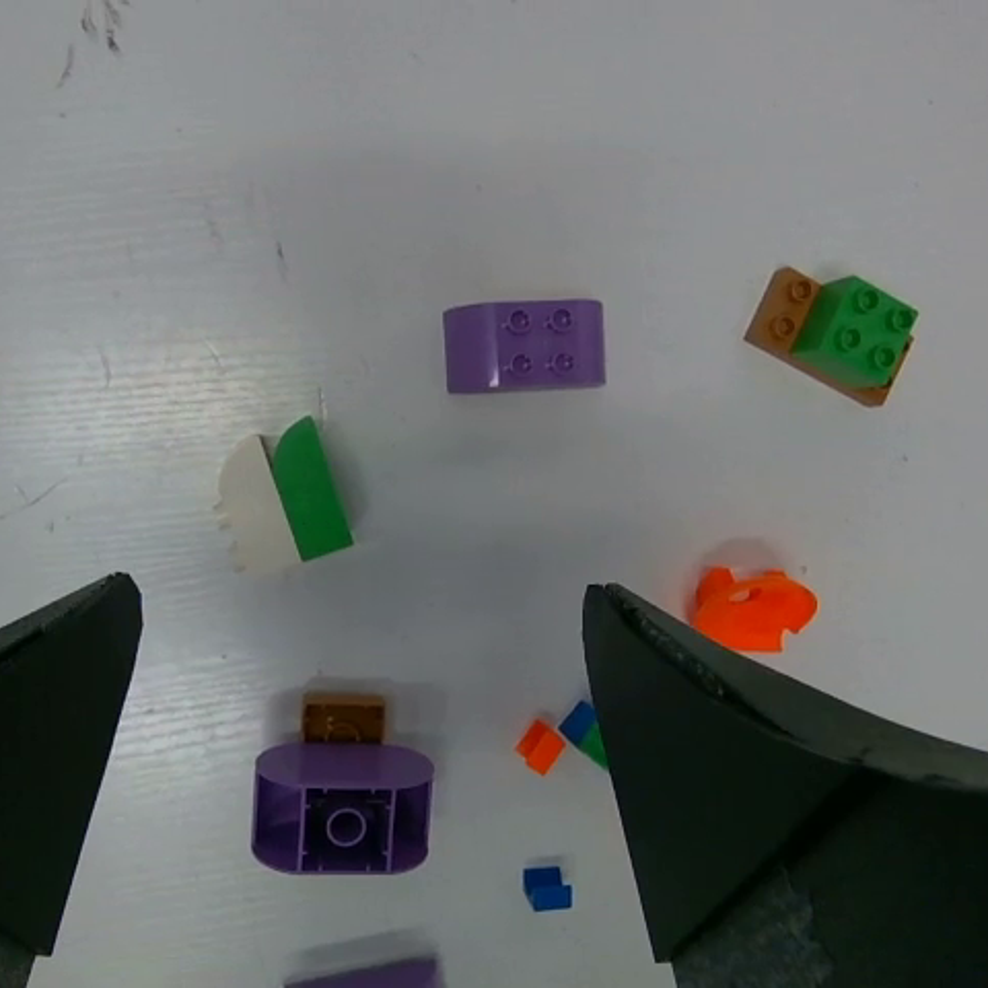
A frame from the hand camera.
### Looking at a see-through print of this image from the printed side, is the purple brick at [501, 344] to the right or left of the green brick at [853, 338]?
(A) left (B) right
(A)

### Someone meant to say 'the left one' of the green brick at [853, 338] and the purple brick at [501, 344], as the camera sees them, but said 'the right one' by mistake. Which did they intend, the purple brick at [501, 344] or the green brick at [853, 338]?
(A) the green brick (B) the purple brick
(B)

